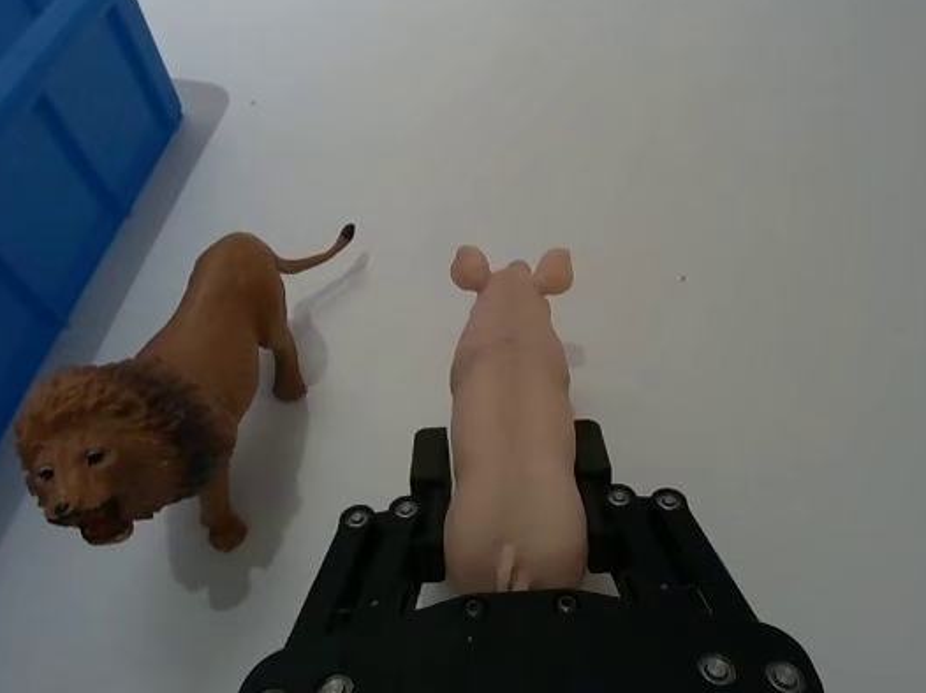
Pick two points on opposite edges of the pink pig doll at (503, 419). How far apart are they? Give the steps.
Actual size ~ 2.8 cm
Edges: (451, 419), (574, 419)
Size in pixels = 574 - 451 = 123 px
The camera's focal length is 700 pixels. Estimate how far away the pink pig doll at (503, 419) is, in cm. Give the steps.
Depth = focal length * actual size / size in pixels = 700 * 2.8 / 123 = 15.9 cm
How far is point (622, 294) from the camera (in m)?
0.224
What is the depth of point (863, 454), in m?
0.190
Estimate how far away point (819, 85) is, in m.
0.286
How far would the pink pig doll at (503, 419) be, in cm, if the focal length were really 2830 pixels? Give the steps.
Depth = focal length * actual size / size in pixels = 2830 * 2.8 / 123 = 64.4 cm
